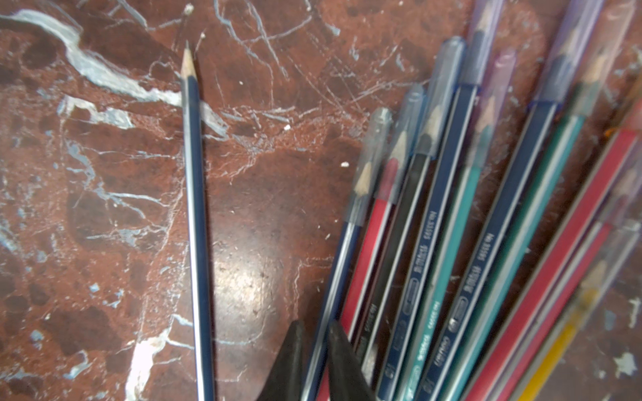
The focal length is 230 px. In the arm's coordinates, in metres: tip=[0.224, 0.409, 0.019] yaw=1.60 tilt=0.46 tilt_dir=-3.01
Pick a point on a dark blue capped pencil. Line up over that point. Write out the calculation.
Dark blue capped pencil: at (342, 263)
Going straight down, the gripper lands at: (316, 323)
Gap right in the image ~ 0.012 m
Gap up in the image ~ 0.027 m
Image right, in the arm's axes = (cos(yaw), sin(yaw)) = (cos(1.60), sin(1.60)) = (-0.029, 1.000)
Image up, in the arm's axes = (-sin(yaw), cos(yaw)) = (-1.000, -0.029)
Move = gap right * image right + gap up * image up = 0.012 * (-0.029, 1.000) + 0.027 * (-1.000, -0.029) = (-0.027, 0.011) m
Goal = tip + move = (0.224, 0.409) + (-0.027, 0.011) = (0.197, 0.420) m
Distance to move = sqrt((-0.027)**2 + 0.011**2) = 0.029 m
Already lined up (within 0.02 m)? 0.029 >= 0.02, so no
